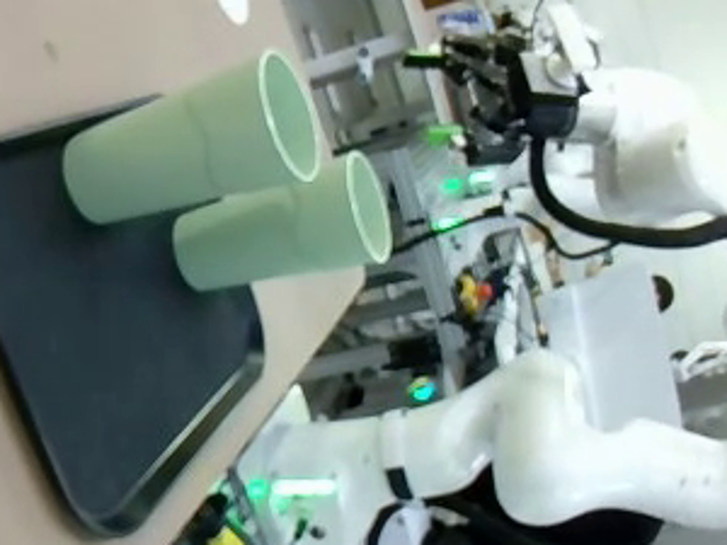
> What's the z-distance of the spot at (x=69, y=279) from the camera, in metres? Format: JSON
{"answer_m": 0.551}
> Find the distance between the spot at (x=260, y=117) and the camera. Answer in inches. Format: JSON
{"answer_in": 20.3}
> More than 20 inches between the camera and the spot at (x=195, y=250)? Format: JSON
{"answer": true}
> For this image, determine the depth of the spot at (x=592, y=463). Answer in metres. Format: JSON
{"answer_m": 0.951}
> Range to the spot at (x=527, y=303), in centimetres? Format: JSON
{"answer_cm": 293.6}
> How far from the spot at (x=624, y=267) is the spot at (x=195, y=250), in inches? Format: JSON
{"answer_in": 84.2}
